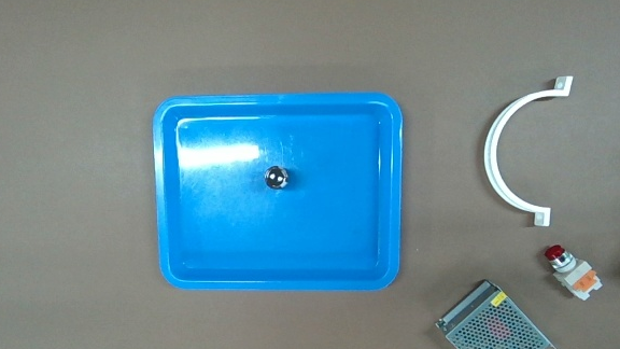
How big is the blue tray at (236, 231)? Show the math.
Actual size ≈ 33.4 cm
Opposite edges: (156, 191), (399, 191)
Size in pixels = 399 - 156 = 243 px
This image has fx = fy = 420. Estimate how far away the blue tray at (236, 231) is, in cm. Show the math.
Depth = focal length × actual size / size in pixels = 420 × 33.4 / 243 = 57.7 cm
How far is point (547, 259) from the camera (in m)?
0.592
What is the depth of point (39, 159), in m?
0.603
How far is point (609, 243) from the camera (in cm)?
58.6
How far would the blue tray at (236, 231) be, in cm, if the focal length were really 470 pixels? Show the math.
Depth = focal length × actual size / size in pixels = 470 × 33.4 / 243 = 64.6 cm
